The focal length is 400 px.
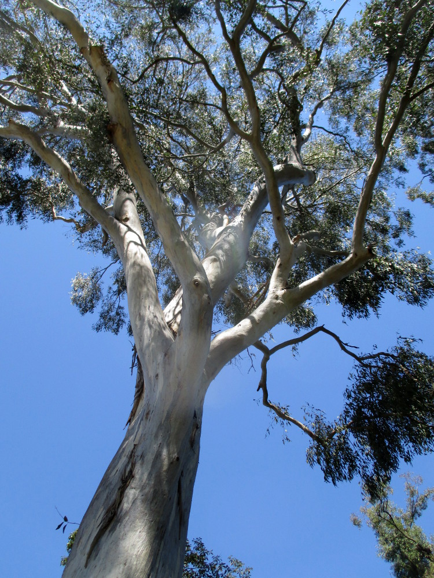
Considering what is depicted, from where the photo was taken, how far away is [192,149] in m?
7.07

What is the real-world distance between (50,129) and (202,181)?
236cm

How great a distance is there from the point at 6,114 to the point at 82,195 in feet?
17.5

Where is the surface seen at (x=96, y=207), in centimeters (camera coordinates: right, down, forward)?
(-109, -75, 367)

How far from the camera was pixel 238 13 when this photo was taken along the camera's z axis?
5004 mm

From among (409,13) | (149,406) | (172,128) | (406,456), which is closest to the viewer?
(149,406)

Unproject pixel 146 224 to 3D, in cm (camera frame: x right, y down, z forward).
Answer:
(-119, -110, 684)

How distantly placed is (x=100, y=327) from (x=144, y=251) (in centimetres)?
470

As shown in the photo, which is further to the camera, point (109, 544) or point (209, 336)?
point (209, 336)

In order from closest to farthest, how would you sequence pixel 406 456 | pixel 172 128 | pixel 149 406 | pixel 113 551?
pixel 113 551
pixel 149 406
pixel 406 456
pixel 172 128

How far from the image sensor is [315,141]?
8633mm

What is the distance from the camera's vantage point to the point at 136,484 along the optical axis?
201cm

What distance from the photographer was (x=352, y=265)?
3.85 m

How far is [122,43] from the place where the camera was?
5.72 meters

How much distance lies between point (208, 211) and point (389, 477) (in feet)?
15.3

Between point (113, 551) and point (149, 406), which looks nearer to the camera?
point (113, 551)

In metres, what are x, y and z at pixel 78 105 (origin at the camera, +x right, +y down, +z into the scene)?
(-1.78, -2.36, 5.18)

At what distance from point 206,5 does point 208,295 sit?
4.95 m

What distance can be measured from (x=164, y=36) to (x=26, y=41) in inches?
74.8

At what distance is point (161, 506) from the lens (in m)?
1.96

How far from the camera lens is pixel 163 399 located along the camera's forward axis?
238cm

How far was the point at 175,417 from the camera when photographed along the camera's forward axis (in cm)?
231

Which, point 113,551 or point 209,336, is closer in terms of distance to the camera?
point 113,551
